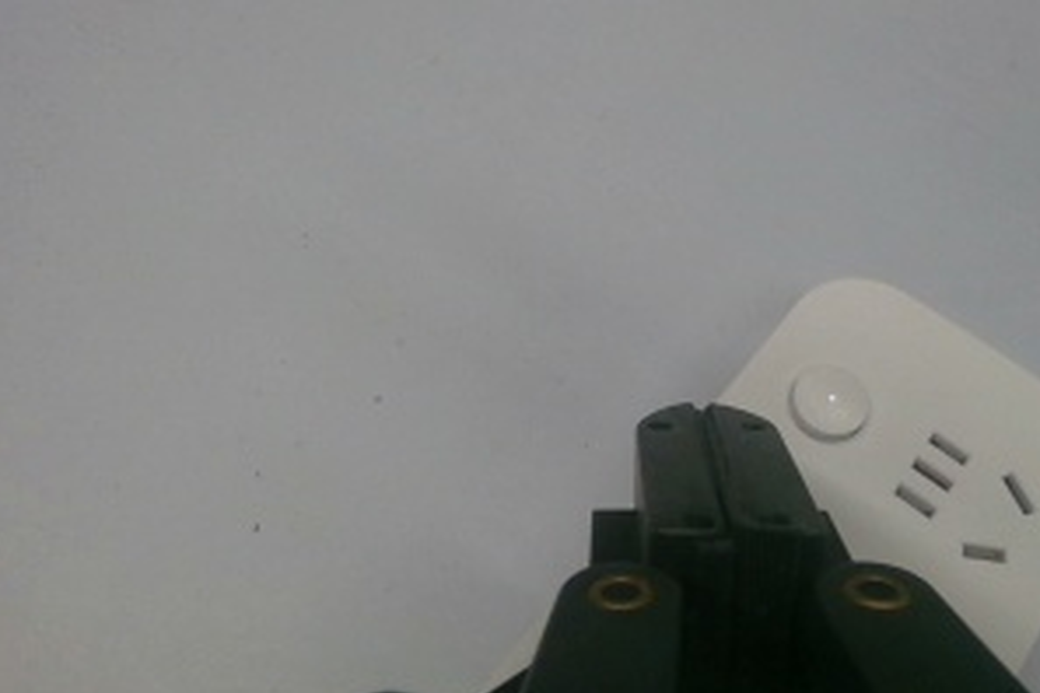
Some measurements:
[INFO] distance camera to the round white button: 0.14 m.
